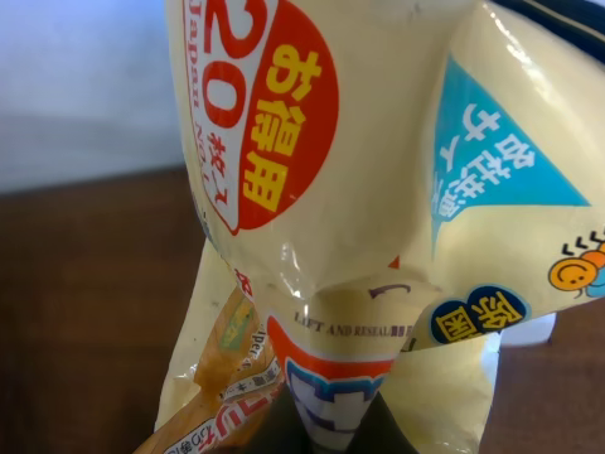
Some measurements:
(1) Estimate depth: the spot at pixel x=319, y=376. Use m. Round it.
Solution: 0.07
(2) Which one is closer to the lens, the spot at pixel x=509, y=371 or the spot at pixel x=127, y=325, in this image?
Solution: spot at pixel x=509, y=371
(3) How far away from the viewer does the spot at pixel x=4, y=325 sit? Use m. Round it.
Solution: 0.41
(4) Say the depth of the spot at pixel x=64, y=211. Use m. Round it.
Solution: 0.43
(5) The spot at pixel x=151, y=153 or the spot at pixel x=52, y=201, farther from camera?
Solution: spot at pixel x=52, y=201
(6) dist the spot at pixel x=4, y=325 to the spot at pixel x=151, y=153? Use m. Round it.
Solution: 0.23
